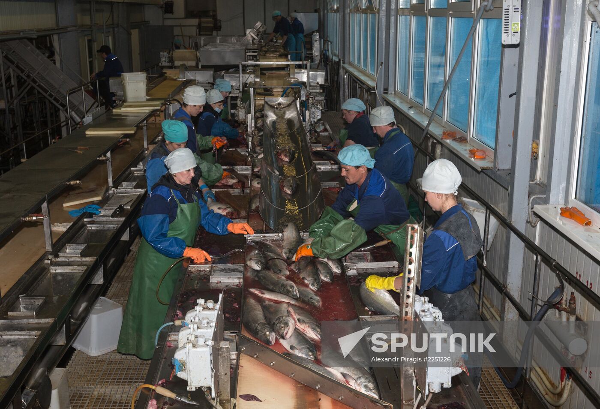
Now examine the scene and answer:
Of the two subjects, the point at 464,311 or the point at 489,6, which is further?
the point at 489,6

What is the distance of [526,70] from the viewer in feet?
12.6

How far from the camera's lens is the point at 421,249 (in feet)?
6.51

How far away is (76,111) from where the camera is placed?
10516 mm

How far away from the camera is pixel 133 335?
433 centimetres

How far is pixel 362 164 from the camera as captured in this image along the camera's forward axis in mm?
4043

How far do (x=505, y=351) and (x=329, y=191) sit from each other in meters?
2.09

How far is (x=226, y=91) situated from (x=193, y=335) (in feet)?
20.3

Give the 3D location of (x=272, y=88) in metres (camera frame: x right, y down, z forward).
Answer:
(-0.35, -1.48, 7.17)

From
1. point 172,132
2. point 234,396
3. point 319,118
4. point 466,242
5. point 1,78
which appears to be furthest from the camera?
point 1,78

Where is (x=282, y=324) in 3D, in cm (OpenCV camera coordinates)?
(-9, 62, 289)

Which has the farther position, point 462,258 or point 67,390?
point 67,390

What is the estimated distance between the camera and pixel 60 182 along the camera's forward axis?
4.10 meters

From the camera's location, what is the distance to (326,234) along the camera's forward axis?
3.89 m

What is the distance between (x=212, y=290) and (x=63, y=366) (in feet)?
6.29

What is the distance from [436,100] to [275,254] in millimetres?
3909

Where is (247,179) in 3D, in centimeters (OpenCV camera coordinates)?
(-54, -25, 575)

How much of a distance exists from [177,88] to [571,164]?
5852 mm

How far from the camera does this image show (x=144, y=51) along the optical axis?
2155 cm

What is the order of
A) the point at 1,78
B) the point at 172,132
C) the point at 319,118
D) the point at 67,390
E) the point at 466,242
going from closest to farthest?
the point at 466,242
the point at 67,390
the point at 172,132
the point at 319,118
the point at 1,78

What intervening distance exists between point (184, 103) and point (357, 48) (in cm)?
781

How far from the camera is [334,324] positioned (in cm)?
303

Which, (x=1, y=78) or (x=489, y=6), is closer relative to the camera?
(x=489, y=6)
